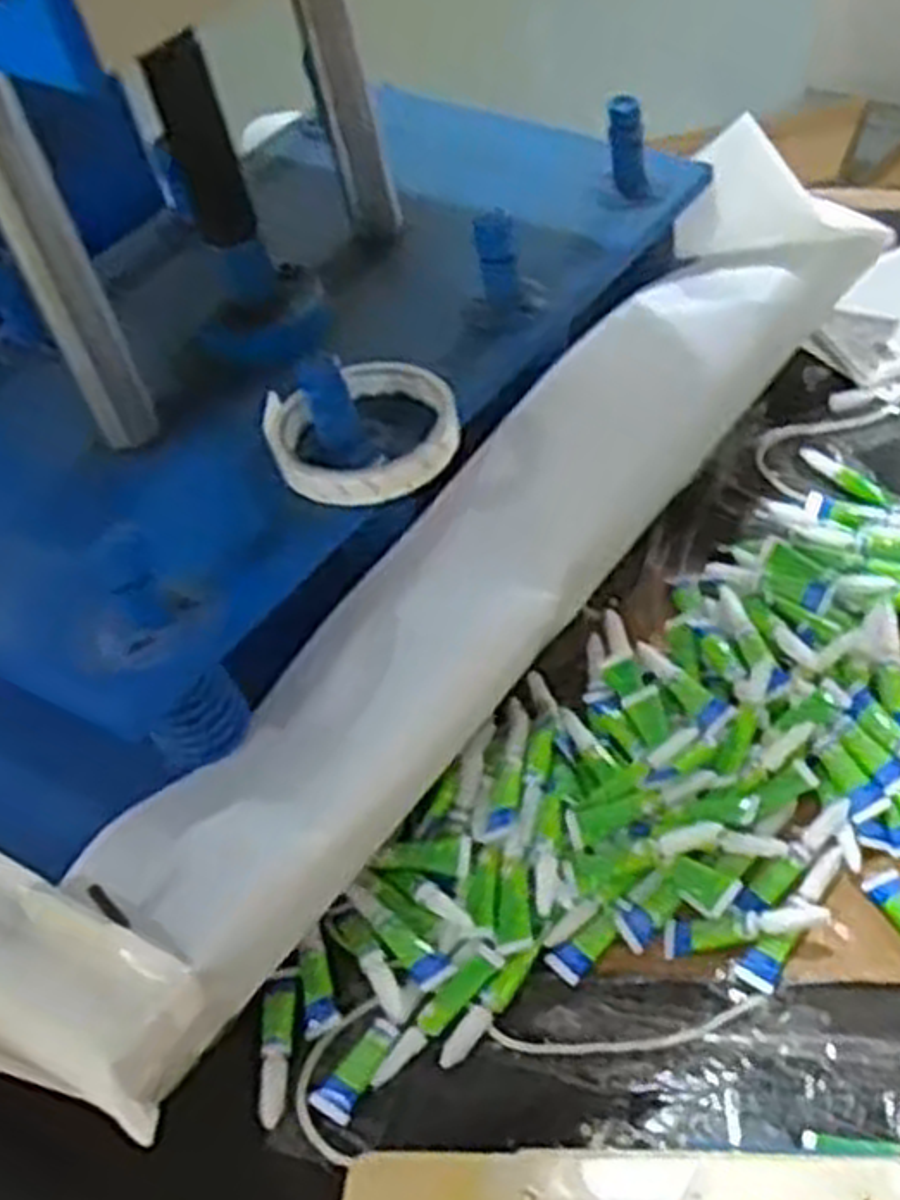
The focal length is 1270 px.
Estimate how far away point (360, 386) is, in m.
0.607
